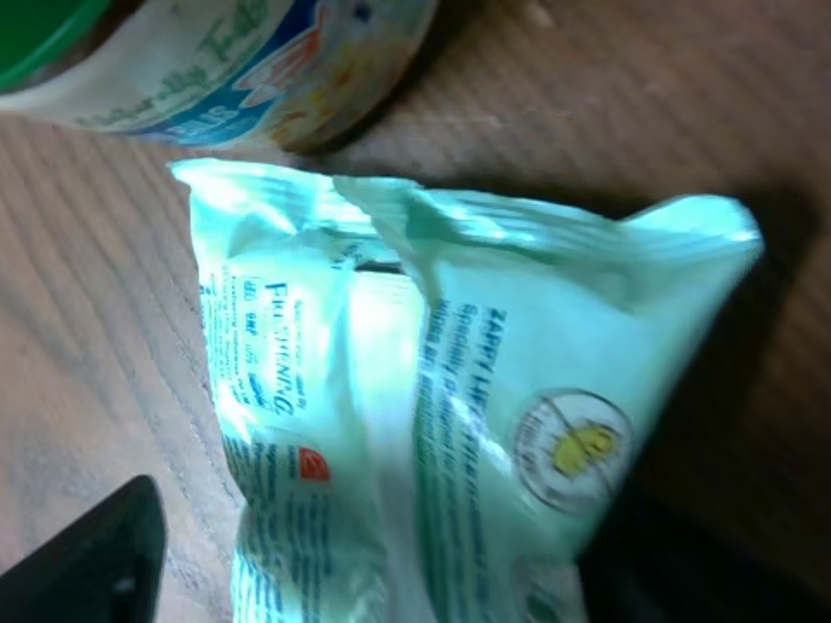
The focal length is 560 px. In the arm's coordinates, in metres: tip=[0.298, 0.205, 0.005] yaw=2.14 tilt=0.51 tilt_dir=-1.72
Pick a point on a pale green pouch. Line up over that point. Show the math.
Pale green pouch: at (444, 391)
Where the gripper would land: (350, 515)
Error right in the image ≈ 0.020 m
Error up in the image ≈ 0.028 m
Image right, in the arm's axes = (cos(yaw), sin(yaw)) = (cos(2.14), sin(2.14)) = (-0.539, 0.842)
Image up, in the arm's axes = (-sin(yaw), cos(yaw)) = (-0.842, -0.539)
Move = error right * image right + error up * image up = 0.020 * (-0.539, 0.842) + 0.028 * (-0.842, -0.539) = (-0.034, 0.002) m
New position = tip + move = (0.298, 0.205) + (-0.034, 0.002) = (0.264, 0.207) m
Length of the move = sqrt((-0.034)^2 + 0.002^2) = 0.034 m
Lined up before moving (within 0.02 m)? 0.034 >= 0.02, so no
